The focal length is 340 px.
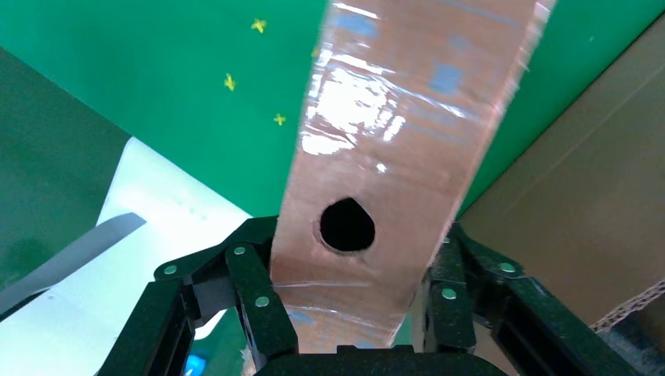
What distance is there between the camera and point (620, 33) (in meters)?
0.285

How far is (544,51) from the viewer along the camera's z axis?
0.994 feet

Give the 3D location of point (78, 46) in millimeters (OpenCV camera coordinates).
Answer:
(-293, -166, 387)

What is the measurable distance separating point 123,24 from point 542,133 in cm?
45.0

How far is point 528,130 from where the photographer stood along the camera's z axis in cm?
33.6

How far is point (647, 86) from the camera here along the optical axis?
0.249m

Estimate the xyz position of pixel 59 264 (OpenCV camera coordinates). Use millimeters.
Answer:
(-458, 121, 562)

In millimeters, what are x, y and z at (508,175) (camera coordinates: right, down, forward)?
(178, -17, 348)

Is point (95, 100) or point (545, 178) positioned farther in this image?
point (95, 100)

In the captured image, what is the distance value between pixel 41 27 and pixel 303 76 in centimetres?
31.4

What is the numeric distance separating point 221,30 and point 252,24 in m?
0.034

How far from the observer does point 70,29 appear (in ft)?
1.248

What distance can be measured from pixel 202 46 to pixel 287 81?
0.318 feet

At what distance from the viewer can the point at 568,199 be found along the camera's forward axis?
0.258 meters

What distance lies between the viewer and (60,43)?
39.1 centimetres

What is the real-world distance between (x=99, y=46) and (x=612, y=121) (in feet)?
1.655

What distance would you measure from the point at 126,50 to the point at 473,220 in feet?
1.385

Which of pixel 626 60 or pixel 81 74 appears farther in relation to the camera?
pixel 81 74

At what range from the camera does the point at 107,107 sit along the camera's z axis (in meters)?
0.417

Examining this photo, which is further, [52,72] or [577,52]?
[52,72]

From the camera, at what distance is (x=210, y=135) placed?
401 millimetres
